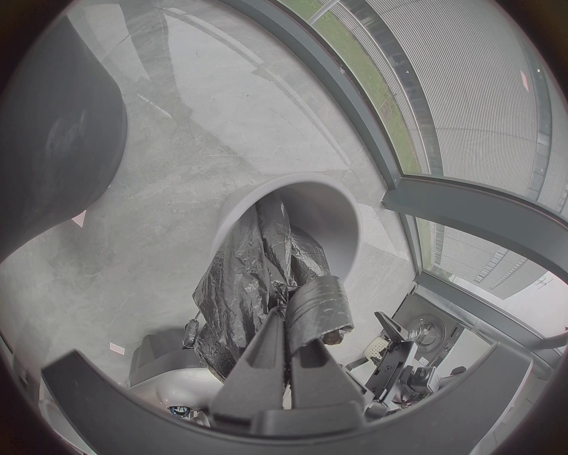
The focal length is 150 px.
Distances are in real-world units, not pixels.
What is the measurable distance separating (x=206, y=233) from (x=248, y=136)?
250mm

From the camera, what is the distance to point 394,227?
0.727m

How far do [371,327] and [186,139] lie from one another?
5.774 feet

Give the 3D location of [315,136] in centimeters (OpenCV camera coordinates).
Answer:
(8.6, -25.8, 38.6)

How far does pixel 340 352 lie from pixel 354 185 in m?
1.365

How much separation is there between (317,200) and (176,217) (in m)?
0.306

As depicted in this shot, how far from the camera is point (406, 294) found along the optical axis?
139.0 cm

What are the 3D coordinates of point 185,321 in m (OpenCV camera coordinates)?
(-0.314, 0.294, 0.386)

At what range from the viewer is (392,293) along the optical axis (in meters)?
1.085

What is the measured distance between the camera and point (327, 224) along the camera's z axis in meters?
0.258

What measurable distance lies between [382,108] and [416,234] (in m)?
0.843

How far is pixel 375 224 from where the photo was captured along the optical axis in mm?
634

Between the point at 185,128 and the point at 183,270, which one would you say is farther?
the point at 183,270

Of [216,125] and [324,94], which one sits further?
[324,94]

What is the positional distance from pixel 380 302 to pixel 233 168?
1.325 m

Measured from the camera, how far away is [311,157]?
403 mm

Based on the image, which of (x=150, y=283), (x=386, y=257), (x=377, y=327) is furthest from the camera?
(x=377, y=327)

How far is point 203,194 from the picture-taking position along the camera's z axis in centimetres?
31.9

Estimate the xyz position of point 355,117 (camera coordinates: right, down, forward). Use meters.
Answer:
(0.222, -0.348, 0.389)

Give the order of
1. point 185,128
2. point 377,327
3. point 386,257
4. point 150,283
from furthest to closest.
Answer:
point 377,327, point 386,257, point 150,283, point 185,128

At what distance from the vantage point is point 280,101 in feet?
1.034

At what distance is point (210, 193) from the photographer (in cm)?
32.5

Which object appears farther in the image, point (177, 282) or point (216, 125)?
point (177, 282)
